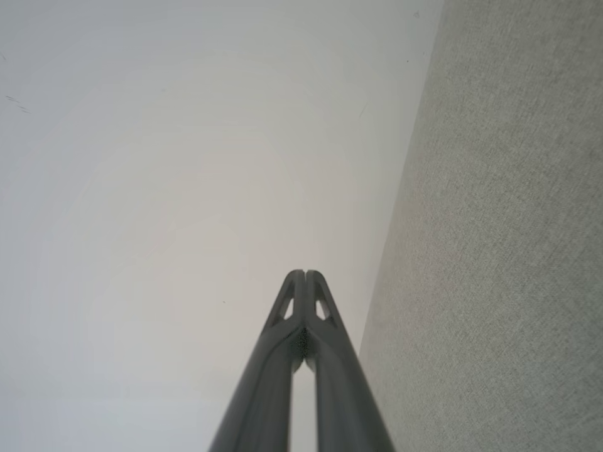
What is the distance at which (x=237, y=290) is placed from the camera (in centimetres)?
72.7

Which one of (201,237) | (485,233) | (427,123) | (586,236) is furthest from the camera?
(201,237)

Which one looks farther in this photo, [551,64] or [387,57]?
[387,57]

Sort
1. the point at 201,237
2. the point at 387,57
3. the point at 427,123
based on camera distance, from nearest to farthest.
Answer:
the point at 427,123 < the point at 387,57 < the point at 201,237

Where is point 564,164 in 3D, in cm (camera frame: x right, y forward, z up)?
(12.0, 13.9, 2.8)

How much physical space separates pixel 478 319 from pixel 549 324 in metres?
0.058

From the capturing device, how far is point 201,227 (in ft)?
2.144

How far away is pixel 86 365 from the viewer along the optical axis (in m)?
0.814

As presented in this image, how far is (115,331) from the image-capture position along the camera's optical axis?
766 millimetres

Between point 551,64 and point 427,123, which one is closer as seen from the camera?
point 551,64

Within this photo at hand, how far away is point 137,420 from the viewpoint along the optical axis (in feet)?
2.942

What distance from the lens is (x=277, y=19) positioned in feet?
1.543

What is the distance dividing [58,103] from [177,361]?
639 millimetres

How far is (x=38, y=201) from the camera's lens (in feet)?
2.033

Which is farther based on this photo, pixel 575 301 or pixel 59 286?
pixel 59 286

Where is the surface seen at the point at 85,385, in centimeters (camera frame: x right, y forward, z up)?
(-59.3, 84.3, -43.7)

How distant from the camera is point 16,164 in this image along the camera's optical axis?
587 mm

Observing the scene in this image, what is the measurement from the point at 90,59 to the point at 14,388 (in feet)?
3.045

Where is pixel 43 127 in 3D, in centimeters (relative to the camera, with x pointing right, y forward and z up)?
(-46.9, 55.7, 18.0)

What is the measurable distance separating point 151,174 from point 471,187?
1.849 feet

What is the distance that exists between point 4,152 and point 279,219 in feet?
1.770

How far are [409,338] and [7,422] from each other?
1.197m

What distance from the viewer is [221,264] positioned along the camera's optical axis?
0.695m
